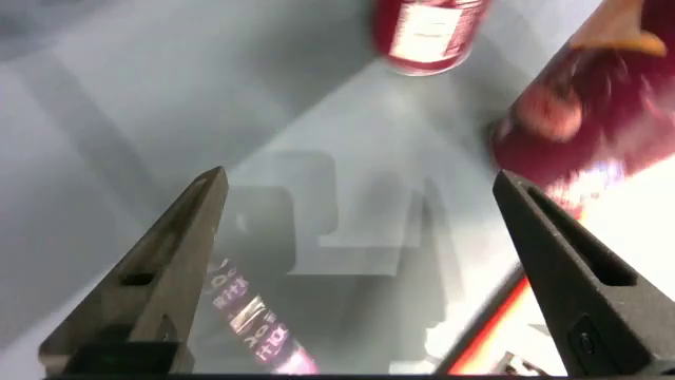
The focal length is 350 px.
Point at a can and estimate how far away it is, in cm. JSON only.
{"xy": [425, 31], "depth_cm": 18.1}
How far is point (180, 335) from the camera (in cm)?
8.8
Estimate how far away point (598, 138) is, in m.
0.127
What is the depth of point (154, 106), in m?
0.204
